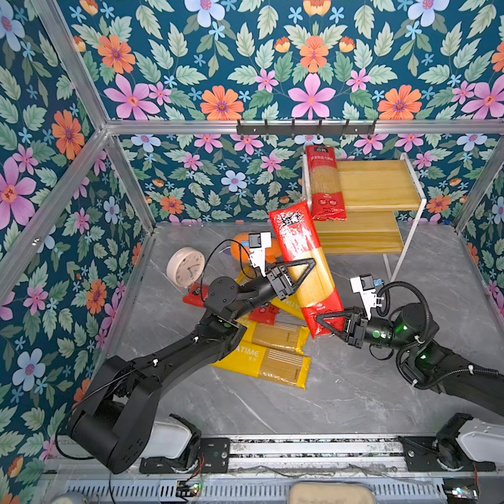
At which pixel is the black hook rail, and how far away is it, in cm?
(265, 131), 93.3 cm
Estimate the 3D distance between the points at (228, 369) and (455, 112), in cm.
97.1
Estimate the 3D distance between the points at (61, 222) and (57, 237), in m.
0.04
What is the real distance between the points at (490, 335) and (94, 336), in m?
1.15
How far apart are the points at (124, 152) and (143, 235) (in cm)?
33.4
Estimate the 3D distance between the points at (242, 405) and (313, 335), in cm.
30.7
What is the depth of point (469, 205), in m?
1.16
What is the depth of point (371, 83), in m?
0.86
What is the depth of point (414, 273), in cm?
109.5
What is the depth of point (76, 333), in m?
0.87
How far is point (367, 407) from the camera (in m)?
0.83
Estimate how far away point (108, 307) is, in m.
1.02
